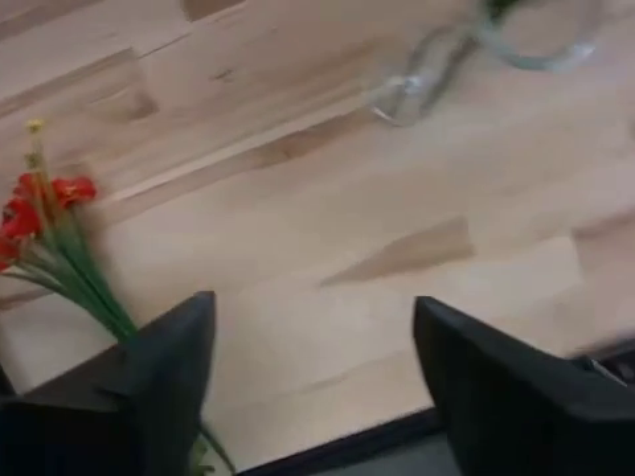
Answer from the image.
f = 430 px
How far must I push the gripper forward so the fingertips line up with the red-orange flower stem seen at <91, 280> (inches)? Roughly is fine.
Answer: approx. 7 in
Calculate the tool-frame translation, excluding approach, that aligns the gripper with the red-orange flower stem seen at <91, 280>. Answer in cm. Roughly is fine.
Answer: left: 14 cm; down: 7 cm
